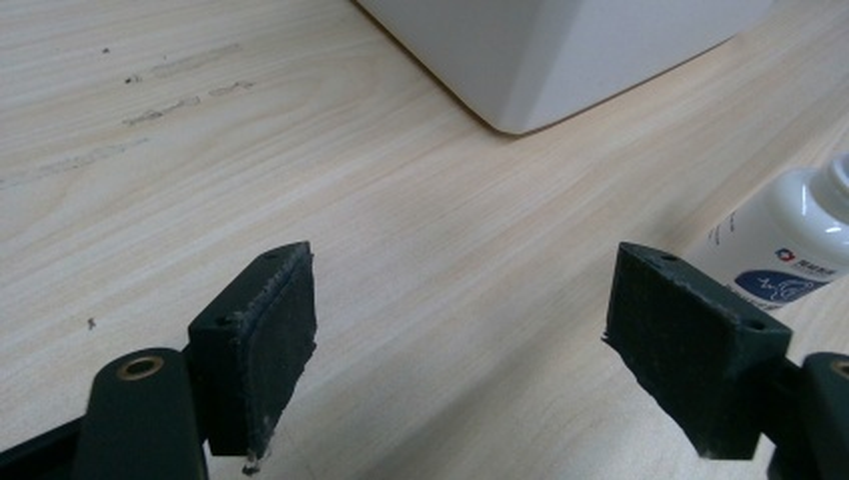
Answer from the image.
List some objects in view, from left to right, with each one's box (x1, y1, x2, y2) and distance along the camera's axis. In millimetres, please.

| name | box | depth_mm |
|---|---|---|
| white plastic box | [358, 0, 771, 134] | 156 |
| white plastic bottle | [683, 154, 849, 310] | 117 |

